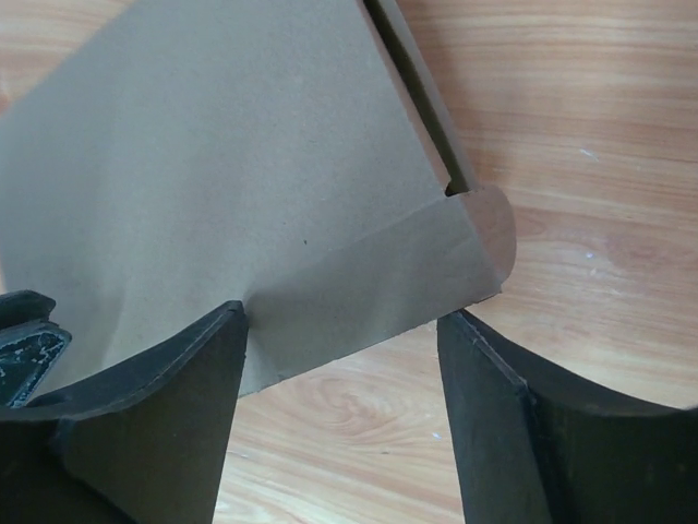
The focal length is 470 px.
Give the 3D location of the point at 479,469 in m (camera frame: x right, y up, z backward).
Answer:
(0.028, -0.045, -0.102)

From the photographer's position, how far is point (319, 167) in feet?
0.469

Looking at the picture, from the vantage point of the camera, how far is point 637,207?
18.0 cm

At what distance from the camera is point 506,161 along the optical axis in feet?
0.620

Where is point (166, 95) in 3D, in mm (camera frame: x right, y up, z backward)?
(-68, 62, -171)

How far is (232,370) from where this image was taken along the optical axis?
132mm

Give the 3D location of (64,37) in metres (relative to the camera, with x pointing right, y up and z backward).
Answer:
(-0.144, 0.113, -0.231)

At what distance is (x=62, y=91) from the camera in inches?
7.67

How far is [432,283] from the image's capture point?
5.16 inches

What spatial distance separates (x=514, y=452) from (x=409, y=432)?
6.01 inches

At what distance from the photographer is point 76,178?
0.187 m

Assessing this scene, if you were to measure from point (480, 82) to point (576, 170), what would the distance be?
0.051 metres

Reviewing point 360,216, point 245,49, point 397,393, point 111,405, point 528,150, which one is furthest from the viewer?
point 397,393

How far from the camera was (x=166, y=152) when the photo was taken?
0.554ft

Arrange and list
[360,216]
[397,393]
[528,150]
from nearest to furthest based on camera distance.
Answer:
[360,216] < [528,150] < [397,393]

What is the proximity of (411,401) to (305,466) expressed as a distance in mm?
71

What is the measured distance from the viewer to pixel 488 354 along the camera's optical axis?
0.323 ft

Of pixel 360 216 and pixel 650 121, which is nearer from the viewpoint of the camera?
pixel 360 216

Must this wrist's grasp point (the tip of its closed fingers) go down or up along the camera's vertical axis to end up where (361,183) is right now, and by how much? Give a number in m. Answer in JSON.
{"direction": "up", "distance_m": 0.040}

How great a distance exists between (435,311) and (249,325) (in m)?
0.059

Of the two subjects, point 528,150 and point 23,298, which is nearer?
point 23,298

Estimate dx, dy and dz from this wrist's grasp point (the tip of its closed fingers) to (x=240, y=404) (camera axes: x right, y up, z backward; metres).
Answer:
(-0.049, -0.059, -0.100)

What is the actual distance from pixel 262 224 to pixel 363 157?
0.039 metres

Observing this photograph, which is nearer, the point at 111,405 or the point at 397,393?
the point at 111,405

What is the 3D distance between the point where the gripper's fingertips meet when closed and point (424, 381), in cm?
9.0

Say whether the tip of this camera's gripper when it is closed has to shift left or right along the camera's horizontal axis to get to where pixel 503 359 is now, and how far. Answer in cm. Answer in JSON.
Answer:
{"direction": "right", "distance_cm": 4.0}

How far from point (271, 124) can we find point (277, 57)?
2.3cm
